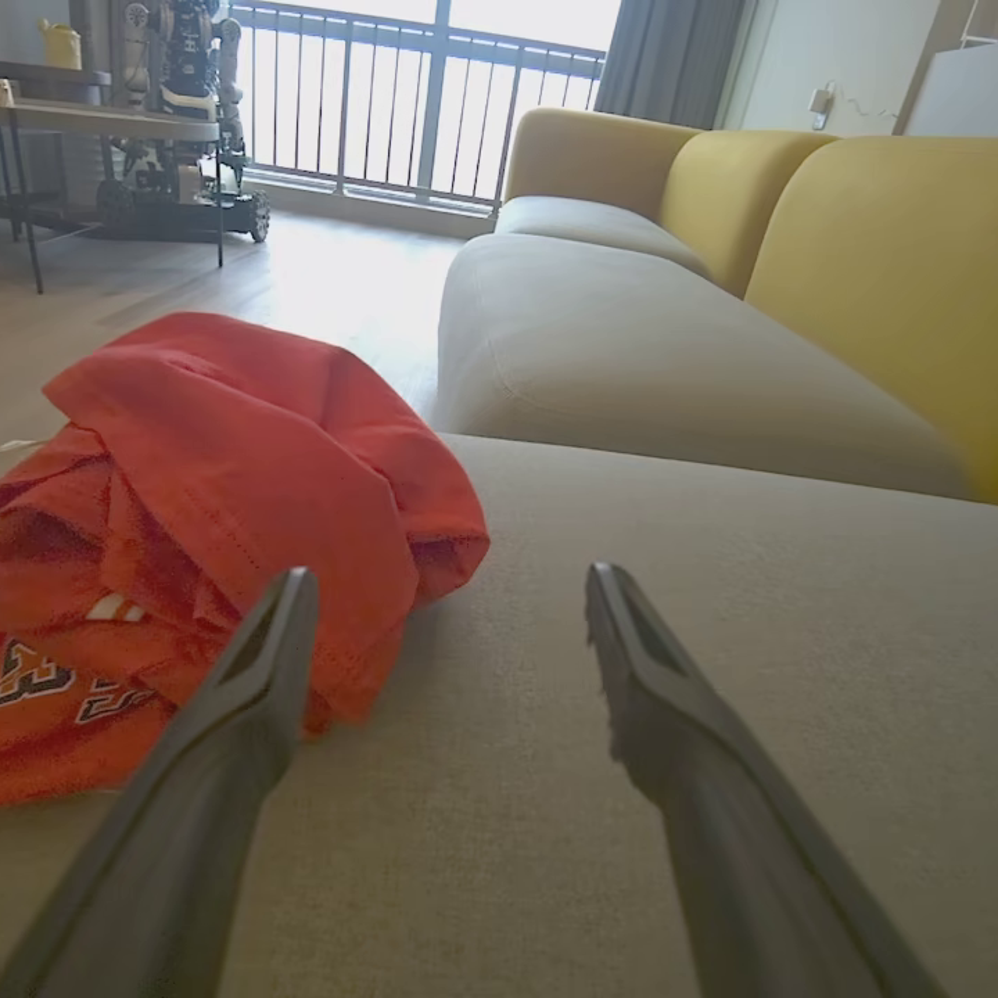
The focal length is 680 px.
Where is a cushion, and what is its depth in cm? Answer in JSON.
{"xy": [605, 355], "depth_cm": 79.7}
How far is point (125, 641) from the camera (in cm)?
20.8
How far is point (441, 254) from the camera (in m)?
3.166
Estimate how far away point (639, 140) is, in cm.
259.2
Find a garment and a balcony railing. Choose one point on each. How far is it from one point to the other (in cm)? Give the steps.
Garment: pixel (241, 462), depth: about 21.4 cm
Balcony railing: pixel (383, 106), depth: about 359.5 cm
Gap across the image: about 227.0 cm
Depth gap = 359.5 - 21.4 = 338.1 cm
Total distance = sqrt(gap across the image^2 + depth gap^2) = sqrt(227.0^2 + 338.1^2) = 407.2 cm
